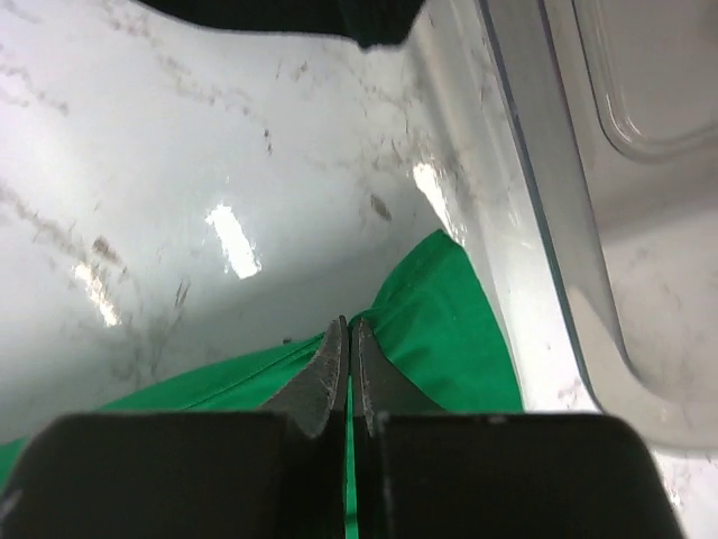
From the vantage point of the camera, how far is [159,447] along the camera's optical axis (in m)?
0.032

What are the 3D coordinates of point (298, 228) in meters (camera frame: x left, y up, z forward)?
(0.026, 0.019, 0.198)

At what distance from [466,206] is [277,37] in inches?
4.09

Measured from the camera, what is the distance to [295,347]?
0.217 metres

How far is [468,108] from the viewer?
0.180 metres

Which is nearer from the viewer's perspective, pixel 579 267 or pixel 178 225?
pixel 579 267

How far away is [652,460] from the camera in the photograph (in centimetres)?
3.3

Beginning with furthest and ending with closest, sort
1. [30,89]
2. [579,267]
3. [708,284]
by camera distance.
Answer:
[708,284], [30,89], [579,267]

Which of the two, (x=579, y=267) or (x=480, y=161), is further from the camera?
(x=480, y=161)

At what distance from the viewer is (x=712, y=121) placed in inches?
7.10

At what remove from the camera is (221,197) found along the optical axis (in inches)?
7.62

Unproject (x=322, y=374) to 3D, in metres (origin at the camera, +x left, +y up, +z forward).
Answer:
(0.008, -0.023, 0.097)

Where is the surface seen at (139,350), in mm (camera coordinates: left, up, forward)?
(110, -41, 221)

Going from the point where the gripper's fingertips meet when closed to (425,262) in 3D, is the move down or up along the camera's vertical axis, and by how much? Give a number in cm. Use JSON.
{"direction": "up", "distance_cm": 2.5}

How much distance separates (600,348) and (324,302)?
4.92 inches

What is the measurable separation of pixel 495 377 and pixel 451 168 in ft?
0.353

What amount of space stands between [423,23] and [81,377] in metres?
0.235

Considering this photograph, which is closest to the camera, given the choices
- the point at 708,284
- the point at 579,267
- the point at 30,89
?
the point at 579,267

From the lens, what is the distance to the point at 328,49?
173 millimetres

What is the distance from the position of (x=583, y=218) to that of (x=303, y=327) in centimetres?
14.1

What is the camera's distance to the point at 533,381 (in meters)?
0.225

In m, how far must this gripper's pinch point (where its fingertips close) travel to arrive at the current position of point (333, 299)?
0.062

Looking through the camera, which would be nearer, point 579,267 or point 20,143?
point 579,267

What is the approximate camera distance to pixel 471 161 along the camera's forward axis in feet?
0.613

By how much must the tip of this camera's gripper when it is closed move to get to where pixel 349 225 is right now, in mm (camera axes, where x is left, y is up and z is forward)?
(1, 41, 48)

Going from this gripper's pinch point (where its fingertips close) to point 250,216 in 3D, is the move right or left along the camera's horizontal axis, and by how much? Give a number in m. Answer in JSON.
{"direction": "left", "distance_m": 0.046}

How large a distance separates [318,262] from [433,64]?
9.7 centimetres
